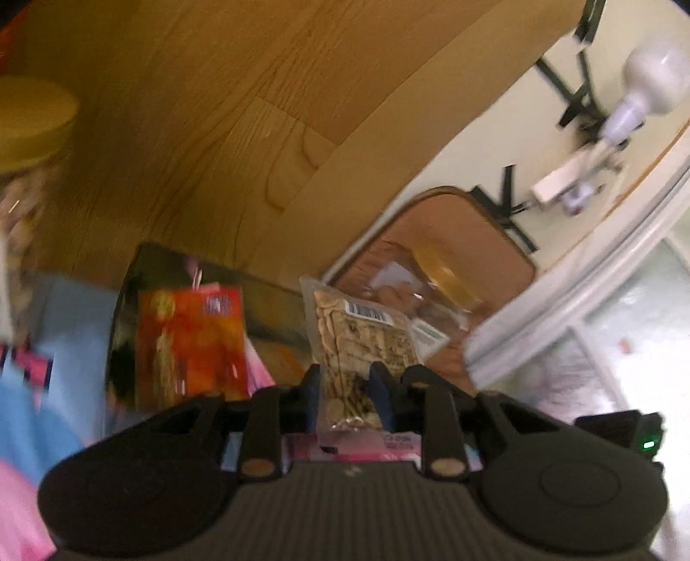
If I'm looking through this camera, how far away is point (428, 201)? 32.3 cm or so.
Which is closer to where the photo was taken from, point (287, 282) or point (227, 258)? Should be point (227, 258).
So how far away from us is point (337, 203) in this picture? Around 30.7 cm.
point (384, 300) vs point (95, 432), which is further away Point (384, 300) is the farther one.
Point (572, 80) is how far from the camera? It's roughly 24.2 cm from the lens.
